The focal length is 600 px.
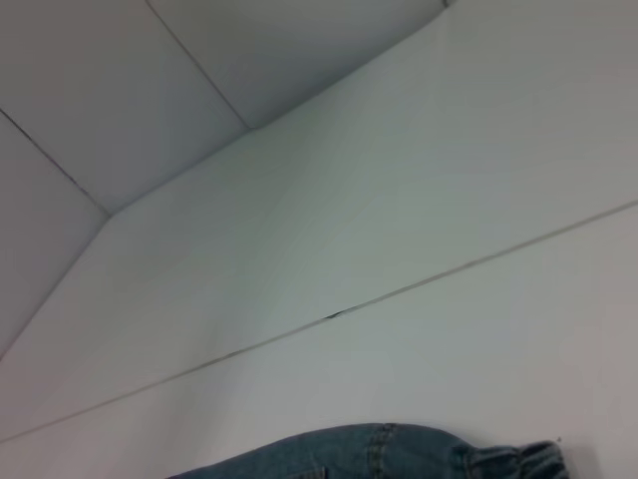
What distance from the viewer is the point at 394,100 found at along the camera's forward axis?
2.484 ft

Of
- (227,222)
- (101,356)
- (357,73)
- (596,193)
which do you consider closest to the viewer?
(596,193)

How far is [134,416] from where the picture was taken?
21.93 inches

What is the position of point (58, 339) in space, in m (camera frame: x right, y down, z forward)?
(-0.379, 0.140, 0.867)

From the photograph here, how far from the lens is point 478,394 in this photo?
333 mm

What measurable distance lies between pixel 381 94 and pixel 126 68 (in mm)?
477

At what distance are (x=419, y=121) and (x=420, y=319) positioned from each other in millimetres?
316

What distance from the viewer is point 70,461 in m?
0.570

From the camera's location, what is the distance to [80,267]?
109.1 cm

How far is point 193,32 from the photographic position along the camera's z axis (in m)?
0.967

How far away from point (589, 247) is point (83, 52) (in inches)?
36.30

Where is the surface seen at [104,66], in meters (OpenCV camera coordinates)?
(-0.373, -0.296, 1.032)

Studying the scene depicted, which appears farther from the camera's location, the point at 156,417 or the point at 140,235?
the point at 140,235

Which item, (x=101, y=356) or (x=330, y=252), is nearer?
(x=330, y=252)

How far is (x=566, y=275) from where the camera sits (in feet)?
1.179

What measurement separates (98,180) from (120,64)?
0.855 feet

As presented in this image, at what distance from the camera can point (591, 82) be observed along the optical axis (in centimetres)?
50.4

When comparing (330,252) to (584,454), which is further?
(330,252)

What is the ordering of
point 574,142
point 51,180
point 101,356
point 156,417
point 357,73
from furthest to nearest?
point 51,180, point 357,73, point 101,356, point 156,417, point 574,142

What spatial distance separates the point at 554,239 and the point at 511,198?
69 millimetres

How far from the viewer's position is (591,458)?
0.268 metres

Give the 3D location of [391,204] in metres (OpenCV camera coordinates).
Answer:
(0.062, -0.035, 0.560)

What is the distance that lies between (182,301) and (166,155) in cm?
50.9
